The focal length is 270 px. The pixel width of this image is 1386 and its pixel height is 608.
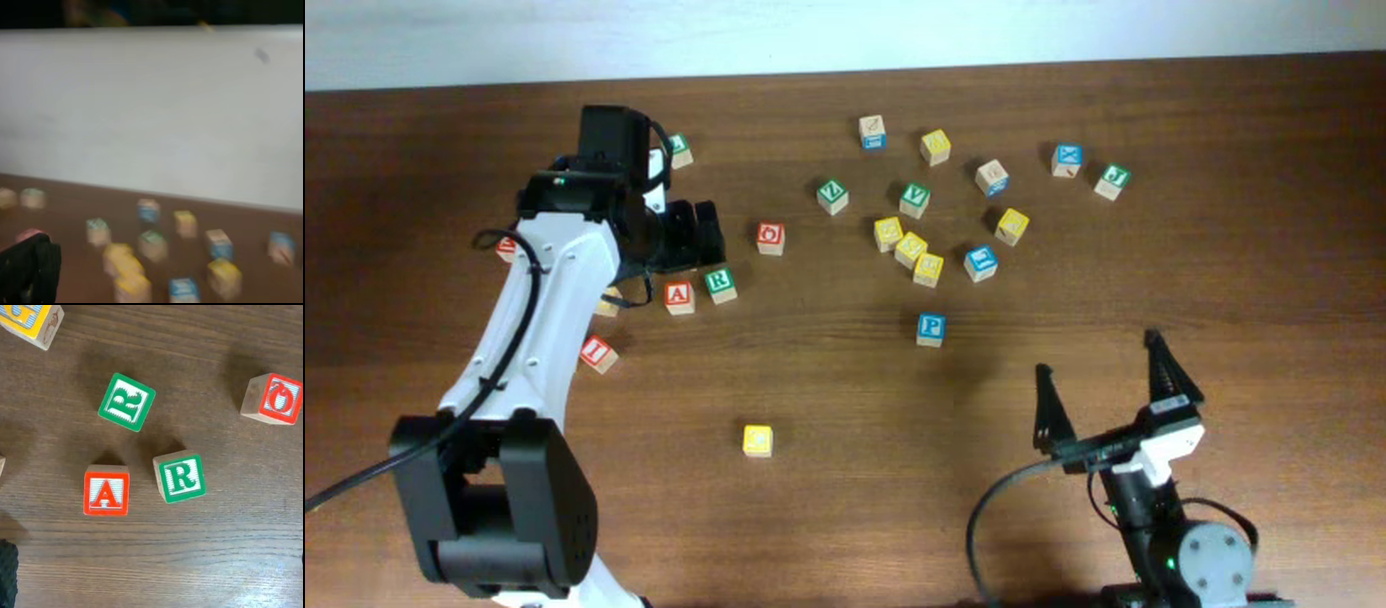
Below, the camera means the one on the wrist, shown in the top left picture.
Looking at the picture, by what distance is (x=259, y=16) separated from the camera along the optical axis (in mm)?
522

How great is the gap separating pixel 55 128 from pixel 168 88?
0.33m

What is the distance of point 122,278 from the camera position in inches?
14.43

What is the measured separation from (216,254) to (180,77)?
1.213 feet

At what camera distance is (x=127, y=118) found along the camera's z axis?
2.195 ft

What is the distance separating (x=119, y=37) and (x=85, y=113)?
0.667 feet

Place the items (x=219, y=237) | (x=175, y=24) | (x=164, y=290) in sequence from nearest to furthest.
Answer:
(x=164, y=290) → (x=219, y=237) → (x=175, y=24)

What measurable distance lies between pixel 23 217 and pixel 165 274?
1.111 feet

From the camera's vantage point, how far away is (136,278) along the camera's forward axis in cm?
36.5

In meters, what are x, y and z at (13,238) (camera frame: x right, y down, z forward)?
(-0.245, 0.156, 0.523)

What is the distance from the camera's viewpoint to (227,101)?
22.59 inches

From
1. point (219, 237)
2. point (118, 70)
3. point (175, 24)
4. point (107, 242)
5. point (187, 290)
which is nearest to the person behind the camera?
point (187, 290)

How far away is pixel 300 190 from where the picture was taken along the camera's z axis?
0.57 m

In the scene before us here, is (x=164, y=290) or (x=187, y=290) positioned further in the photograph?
(x=164, y=290)

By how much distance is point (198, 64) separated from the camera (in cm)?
57.4

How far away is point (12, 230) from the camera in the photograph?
0.55 metres

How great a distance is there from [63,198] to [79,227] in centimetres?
15.5

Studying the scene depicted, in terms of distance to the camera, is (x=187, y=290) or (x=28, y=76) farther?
(x=28, y=76)

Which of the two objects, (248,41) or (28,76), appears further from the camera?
(28,76)

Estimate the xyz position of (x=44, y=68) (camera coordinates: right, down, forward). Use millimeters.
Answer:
(-262, -206, 714)

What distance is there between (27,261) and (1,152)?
2.810 ft

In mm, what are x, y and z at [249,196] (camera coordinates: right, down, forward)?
(230, 105, 616)

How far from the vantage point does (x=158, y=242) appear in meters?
0.45
